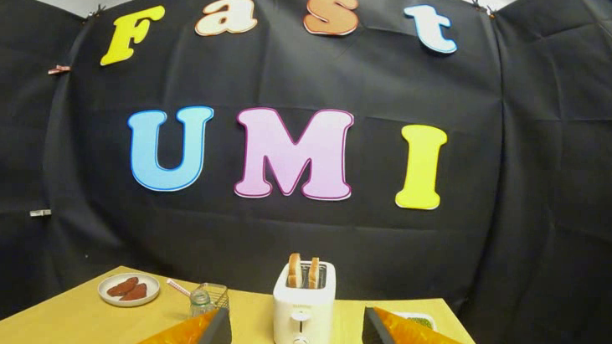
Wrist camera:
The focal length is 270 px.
the white toaster located at <303, 315> camera distance = 433mm
farther target (the point at <173, 106>, the small white plate located at <128, 289>) = The point at <173, 106>
the point at <490, 93> distance to camera = 816mm
depth of the point at <328, 77> = 824mm
